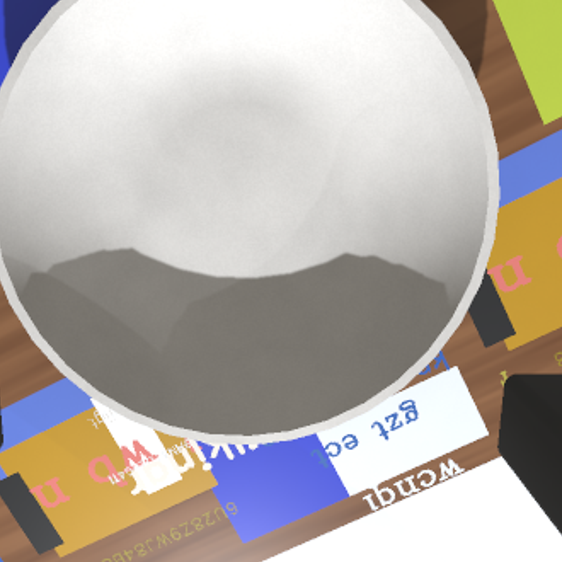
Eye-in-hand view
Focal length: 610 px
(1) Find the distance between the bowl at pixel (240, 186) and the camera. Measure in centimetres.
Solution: 19.4 cm.
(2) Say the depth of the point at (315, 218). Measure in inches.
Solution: 7.8 in.
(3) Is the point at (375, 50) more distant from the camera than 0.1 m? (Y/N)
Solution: Y.
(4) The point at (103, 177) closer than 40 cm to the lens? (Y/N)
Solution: Y.
